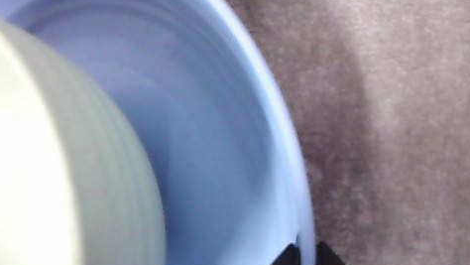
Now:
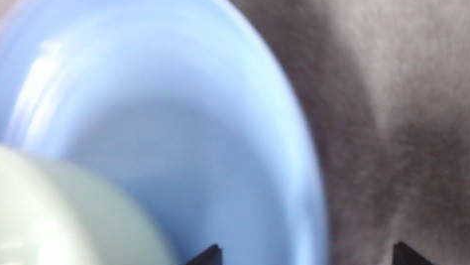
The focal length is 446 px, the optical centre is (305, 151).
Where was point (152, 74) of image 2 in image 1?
out of view
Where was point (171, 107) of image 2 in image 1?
out of view
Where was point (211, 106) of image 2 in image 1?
out of view
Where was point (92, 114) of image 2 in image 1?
out of view
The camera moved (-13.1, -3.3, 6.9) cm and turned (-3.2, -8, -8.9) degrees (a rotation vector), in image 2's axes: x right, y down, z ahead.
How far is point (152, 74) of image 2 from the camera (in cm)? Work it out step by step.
Same point in image 1: out of view, so can't triangulate
Depth ≈ 18.2 cm
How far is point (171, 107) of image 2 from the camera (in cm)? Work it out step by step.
Same point in image 1: out of view, so can't triangulate
Depth ≈ 17.9 cm
